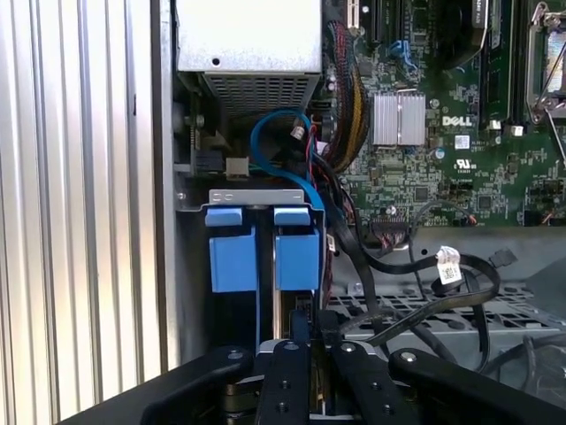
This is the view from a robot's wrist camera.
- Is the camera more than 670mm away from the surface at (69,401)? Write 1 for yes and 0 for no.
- 0
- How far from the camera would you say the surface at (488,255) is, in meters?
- From the lens, the surface at (488,255) is about 0.321m away.
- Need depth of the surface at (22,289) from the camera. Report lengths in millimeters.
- Measured from the camera, the surface at (22,289) is 313mm away.
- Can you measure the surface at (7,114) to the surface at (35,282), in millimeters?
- The surface at (7,114) and the surface at (35,282) are 150mm apart.
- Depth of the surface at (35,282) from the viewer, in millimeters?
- The surface at (35,282) sits 313mm from the camera.
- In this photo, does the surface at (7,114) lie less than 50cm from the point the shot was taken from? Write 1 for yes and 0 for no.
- 1
